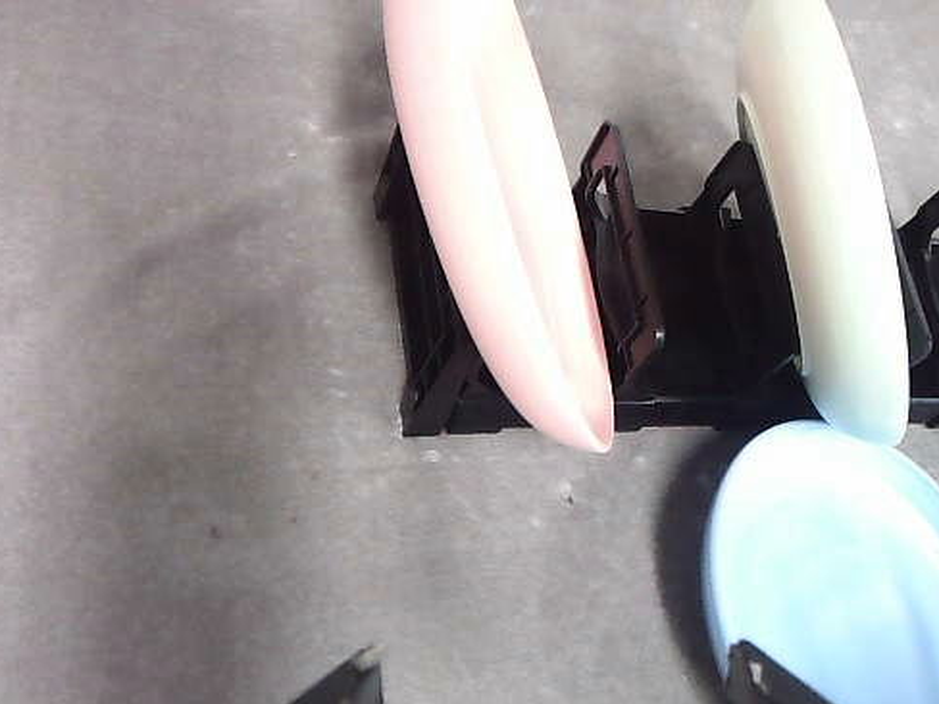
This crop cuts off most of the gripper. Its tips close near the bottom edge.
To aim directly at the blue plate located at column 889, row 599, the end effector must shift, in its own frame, down.
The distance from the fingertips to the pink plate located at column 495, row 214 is 151 mm.
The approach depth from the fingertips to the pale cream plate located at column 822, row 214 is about 198 mm.
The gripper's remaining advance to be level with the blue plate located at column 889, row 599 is 273 mm.
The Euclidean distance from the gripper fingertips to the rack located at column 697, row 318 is 324 mm.
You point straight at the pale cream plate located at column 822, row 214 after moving 87 mm right and 46 mm up.
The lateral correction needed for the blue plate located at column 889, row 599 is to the right.
